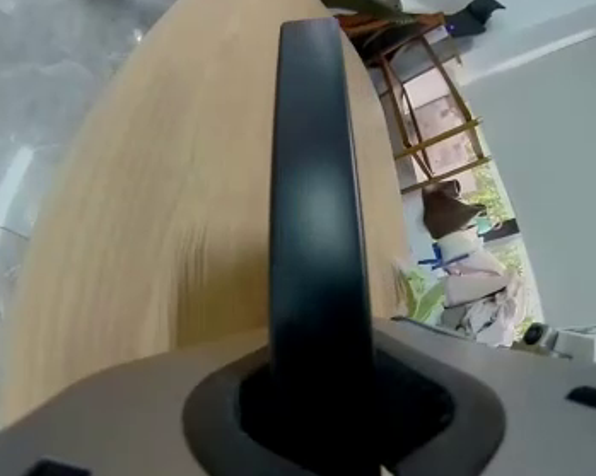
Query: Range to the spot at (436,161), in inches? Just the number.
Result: 46.9
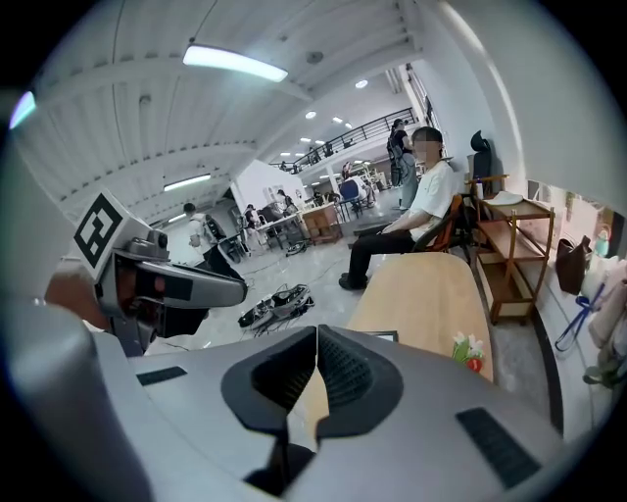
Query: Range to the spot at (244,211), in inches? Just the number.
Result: 165.5
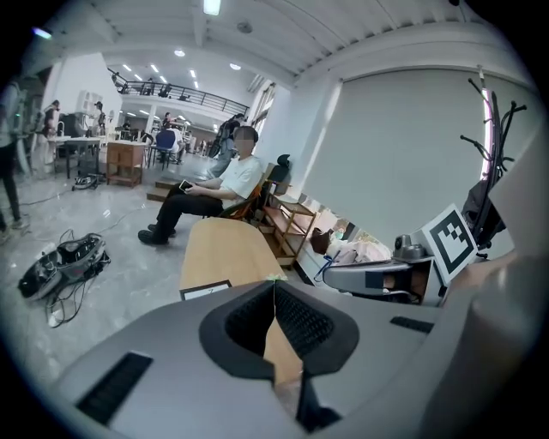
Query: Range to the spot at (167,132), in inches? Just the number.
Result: 80.0
